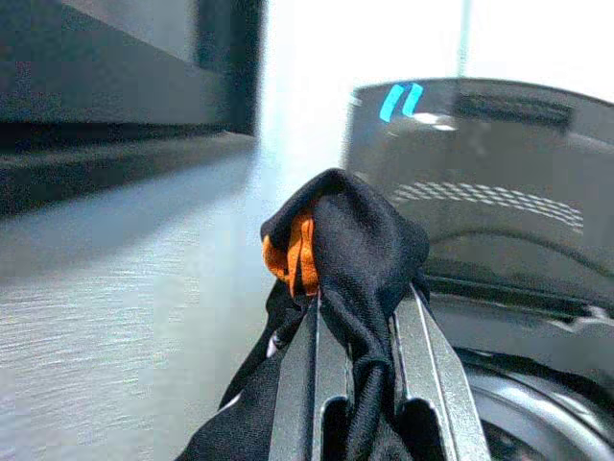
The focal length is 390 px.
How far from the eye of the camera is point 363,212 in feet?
0.321

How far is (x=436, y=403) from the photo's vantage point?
0.214 ft

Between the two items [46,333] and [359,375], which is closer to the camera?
[359,375]

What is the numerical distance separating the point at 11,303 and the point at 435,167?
1.628 feet

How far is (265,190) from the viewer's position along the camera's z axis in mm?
708

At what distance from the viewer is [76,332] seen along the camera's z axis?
0.306 metres

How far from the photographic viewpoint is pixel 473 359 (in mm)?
580

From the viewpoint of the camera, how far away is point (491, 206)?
554 millimetres

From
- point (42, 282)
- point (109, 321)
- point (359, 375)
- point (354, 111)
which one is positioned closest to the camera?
point (359, 375)

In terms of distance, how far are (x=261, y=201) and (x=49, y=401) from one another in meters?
0.473

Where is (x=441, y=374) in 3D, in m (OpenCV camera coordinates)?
(0.024, 0.026, 0.070)

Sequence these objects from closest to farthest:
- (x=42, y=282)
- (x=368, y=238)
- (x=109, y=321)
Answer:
1. (x=368, y=238)
2. (x=42, y=282)
3. (x=109, y=321)

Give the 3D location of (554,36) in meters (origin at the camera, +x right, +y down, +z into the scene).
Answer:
(0.337, -0.268, 0.539)

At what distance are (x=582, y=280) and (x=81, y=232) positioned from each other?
618 millimetres

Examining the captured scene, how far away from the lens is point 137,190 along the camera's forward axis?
1.204 ft

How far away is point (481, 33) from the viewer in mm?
560

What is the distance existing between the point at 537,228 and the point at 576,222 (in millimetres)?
47

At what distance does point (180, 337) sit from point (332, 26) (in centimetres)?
51.9

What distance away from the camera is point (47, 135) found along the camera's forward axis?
0.254 metres

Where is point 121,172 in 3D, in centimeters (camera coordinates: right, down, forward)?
(-16.3, -4.9, 33.5)

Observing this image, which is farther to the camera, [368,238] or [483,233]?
[483,233]

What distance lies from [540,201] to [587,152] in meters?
0.082

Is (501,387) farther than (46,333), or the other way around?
(501,387)
